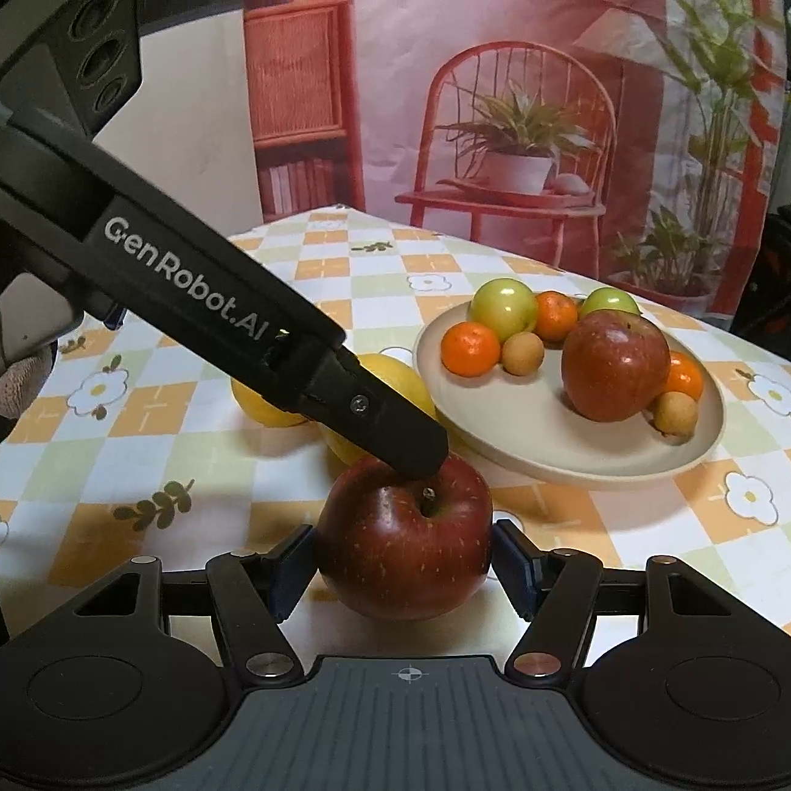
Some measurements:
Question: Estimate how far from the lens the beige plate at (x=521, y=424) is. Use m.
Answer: about 0.250 meters

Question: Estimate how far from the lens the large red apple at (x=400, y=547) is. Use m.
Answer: about 0.120 meters

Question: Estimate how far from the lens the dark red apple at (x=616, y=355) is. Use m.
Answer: about 0.214 meters

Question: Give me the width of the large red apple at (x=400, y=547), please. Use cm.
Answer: about 5.2 centimeters

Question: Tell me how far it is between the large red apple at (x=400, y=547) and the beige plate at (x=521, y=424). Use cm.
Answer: about 15.0 centimeters

